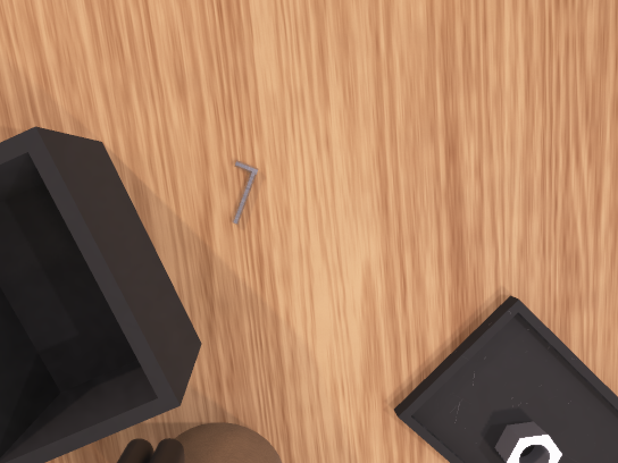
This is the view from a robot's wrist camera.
* **sideways alignment to point <499, 462> (cm):** 18.4 right
* **required TCP move to reach the nut (cm):** 20.5 right, 12.1 down, 19.4 forward
* **the tray @ <544, 393> left-right relation to gripper:** right
* **finger alignment to the hex key (cm):** 0.9 right, 6.2 up
* **the bin @ <39, 304> distance along gripper axis (cm):** 18.4
